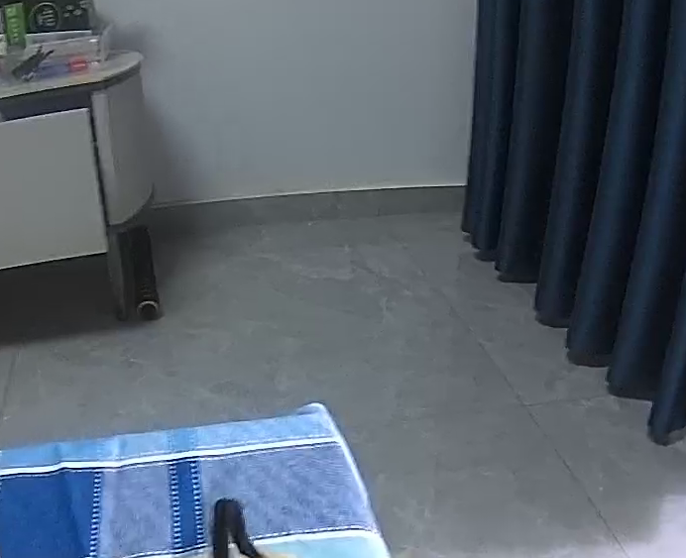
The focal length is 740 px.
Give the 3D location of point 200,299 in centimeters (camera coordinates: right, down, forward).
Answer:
(-26.2, 3.6, 135.9)

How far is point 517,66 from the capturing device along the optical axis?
51.63 inches

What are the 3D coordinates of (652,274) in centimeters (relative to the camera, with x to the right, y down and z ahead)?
(44.2, -2.5, 99.8)

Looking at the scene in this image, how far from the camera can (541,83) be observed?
1.26 meters

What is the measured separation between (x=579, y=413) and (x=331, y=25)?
3.005ft

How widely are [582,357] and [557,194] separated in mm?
278

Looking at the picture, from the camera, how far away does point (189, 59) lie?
4.782 feet

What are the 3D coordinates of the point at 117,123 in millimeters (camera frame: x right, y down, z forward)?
(-354, -264, 1149)

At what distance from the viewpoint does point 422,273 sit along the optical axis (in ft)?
4.87

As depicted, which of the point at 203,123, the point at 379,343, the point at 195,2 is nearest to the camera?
the point at 379,343

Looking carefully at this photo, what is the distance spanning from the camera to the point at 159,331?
125.5cm

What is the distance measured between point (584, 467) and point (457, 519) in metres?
0.22

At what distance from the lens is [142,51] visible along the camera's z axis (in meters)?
1.42

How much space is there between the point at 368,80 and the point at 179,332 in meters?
0.69

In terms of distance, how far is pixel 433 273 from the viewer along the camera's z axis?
149.4 cm

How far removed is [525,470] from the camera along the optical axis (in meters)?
0.94

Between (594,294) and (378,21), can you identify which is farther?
(378,21)

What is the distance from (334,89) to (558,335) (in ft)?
2.27

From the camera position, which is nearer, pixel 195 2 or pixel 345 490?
pixel 345 490

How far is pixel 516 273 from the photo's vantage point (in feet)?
4.70

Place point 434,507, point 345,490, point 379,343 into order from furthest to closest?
point 379,343 → point 434,507 → point 345,490

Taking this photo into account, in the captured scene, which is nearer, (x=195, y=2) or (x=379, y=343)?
(x=379, y=343)

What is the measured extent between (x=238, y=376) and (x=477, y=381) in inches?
14.73
